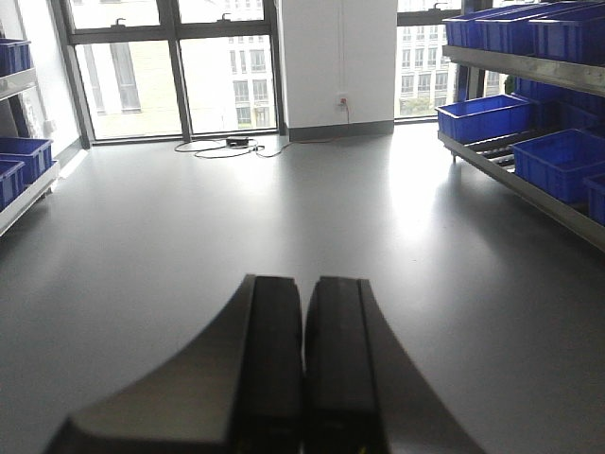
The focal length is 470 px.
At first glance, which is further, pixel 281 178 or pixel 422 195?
pixel 281 178

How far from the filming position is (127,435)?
2.52 inches

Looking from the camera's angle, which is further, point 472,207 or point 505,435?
point 472,207

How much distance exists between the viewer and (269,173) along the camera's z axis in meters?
3.081

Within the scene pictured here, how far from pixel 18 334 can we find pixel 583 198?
2172 millimetres

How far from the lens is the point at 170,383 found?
3.10 inches

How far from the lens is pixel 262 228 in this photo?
2305 mm

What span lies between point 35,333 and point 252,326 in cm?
181.4

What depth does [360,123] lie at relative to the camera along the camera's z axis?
3.790 m

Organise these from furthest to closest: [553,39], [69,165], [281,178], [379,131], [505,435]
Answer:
[379,131] → [69,165] → [281,178] → [553,39] → [505,435]

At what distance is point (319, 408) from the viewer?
8.1cm

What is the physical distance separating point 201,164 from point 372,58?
61.16 inches

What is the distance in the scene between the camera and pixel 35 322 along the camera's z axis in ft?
5.513

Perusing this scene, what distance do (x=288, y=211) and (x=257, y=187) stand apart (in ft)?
1.447

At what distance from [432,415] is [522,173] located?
2.324 meters

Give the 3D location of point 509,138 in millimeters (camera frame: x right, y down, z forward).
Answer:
(1215, -381, 2661)

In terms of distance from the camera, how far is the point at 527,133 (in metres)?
2.660

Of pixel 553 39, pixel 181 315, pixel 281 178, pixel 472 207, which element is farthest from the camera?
pixel 281 178

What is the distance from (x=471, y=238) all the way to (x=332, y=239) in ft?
2.027

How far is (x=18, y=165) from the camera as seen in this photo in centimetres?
223.5

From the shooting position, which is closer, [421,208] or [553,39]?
[553,39]

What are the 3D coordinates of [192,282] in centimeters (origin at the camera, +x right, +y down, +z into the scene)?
(-41.5, 31.0, 187.4)

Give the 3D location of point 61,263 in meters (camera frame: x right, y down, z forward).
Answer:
(-1.041, 0.258, 2.080)
